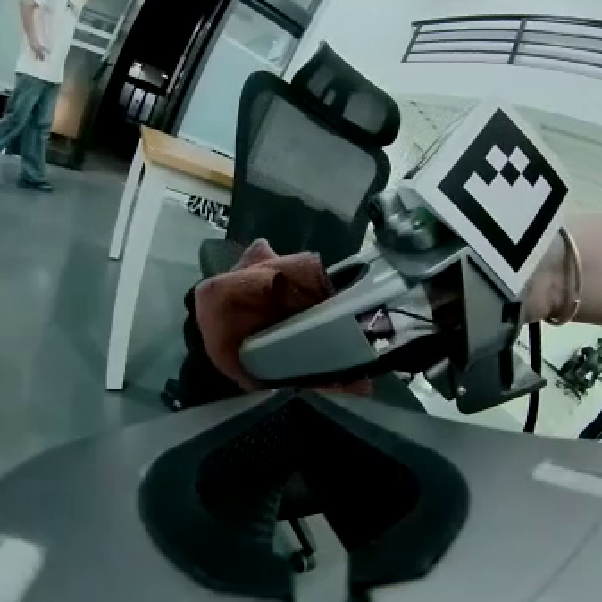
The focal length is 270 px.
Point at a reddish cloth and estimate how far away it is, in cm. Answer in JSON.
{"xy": [267, 288], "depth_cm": 14.0}
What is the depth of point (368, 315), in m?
0.124
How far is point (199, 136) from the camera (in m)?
2.804
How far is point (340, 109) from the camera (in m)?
0.624
